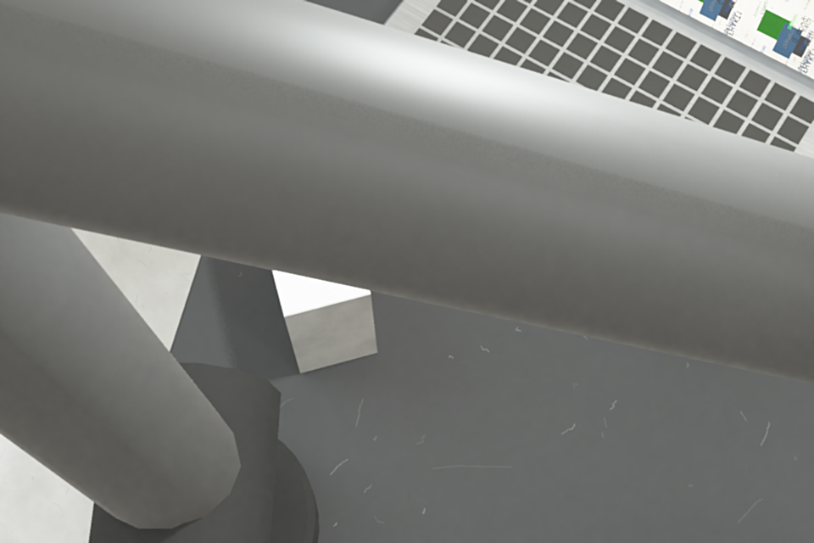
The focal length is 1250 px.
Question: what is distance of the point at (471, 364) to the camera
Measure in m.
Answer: 0.787

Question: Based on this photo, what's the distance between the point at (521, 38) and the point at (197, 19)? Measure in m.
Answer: 0.610

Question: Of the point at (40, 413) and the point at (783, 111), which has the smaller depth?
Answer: point at (40, 413)

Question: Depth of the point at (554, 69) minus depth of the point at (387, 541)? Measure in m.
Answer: 0.118

